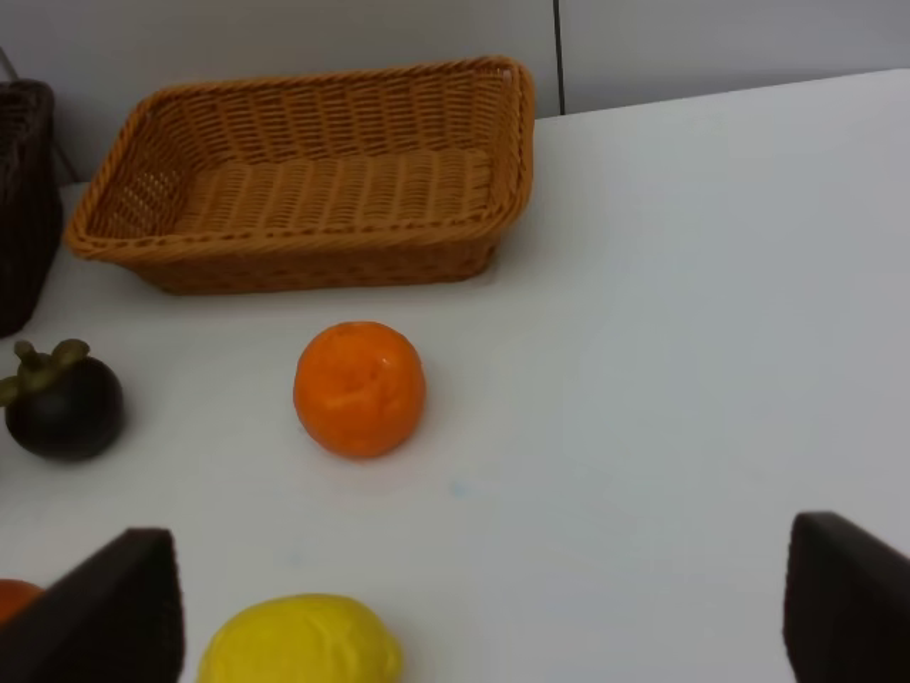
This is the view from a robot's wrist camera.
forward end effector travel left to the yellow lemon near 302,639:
176 mm
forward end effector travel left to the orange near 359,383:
305 mm
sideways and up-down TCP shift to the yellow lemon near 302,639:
59 mm left; 168 mm down
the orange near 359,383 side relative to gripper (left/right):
left
